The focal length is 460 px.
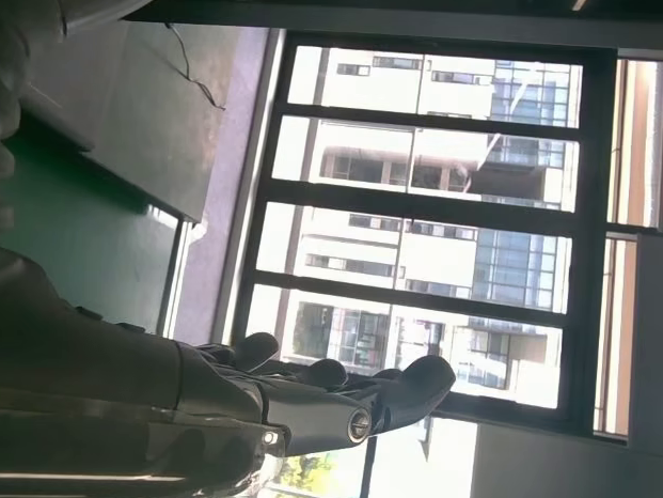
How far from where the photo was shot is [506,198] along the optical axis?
91.02 inches

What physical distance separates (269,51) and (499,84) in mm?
1296

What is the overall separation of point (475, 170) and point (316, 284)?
1.015m

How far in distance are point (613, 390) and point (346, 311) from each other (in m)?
1.271

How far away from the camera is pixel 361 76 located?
2.626 metres

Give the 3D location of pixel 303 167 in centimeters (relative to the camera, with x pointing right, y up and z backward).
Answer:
(-15.5, 45.5, -257.1)

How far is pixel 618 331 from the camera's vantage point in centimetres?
208.5

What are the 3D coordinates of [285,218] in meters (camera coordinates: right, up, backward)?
(-0.252, 0.167, -2.533)

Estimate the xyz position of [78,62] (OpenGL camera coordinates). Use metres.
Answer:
(-0.212, 0.156, -0.382)

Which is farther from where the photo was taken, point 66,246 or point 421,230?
point 421,230

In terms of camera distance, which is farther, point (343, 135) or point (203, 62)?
point (343, 135)

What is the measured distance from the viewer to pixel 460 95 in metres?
2.480

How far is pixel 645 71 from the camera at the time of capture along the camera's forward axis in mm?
2292

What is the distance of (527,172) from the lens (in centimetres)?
231.5

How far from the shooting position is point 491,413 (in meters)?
2.110

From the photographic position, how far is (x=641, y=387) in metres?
1.923

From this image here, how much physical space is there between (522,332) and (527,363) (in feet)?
0.472

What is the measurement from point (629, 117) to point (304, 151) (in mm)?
1657

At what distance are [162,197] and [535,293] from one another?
2.011 m

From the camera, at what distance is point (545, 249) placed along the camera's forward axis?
7.293ft
